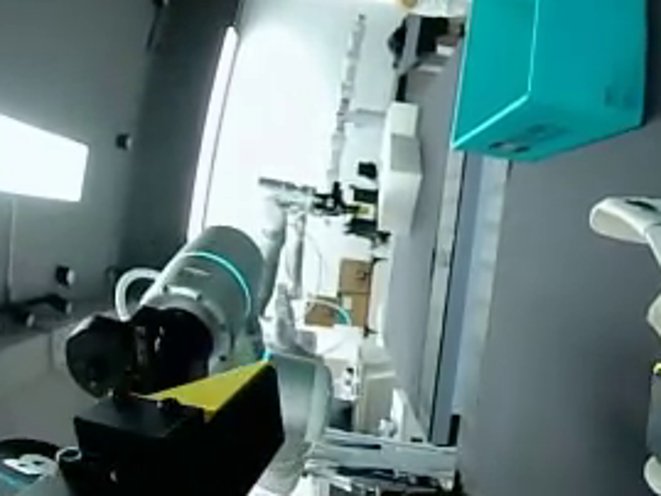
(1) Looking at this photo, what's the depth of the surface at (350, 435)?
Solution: Looks like 230.6 cm.
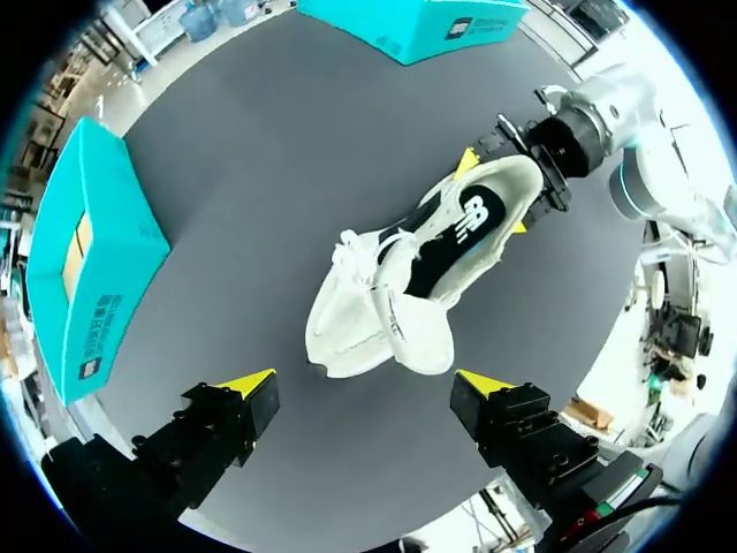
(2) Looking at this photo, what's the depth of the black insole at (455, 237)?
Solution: Looks like 24.3 cm.
